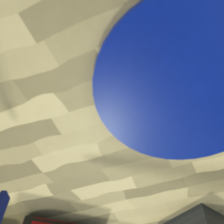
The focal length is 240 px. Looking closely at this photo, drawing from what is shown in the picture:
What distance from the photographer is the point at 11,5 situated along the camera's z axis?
0.093m

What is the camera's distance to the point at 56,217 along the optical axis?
0.611ft

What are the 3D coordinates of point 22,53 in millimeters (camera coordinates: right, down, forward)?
(-37, -25, 104)

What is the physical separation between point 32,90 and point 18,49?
0.80 inches

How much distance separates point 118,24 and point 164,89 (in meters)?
0.035

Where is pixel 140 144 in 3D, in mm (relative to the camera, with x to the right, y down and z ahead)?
(15, 18, 130)

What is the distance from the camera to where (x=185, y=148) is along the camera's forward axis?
0.131 metres

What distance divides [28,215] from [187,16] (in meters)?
0.168

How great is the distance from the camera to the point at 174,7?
87 mm

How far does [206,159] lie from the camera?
142mm

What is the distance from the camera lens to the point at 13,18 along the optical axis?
96mm

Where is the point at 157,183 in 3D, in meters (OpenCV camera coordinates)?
(0.030, 0.046, 0.157)

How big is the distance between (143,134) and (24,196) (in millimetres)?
99

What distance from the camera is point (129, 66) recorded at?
4.01 inches

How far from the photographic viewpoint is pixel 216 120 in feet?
0.388

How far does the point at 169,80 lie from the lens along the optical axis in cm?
10.5

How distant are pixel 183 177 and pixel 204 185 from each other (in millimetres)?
17

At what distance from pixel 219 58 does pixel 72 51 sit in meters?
0.061
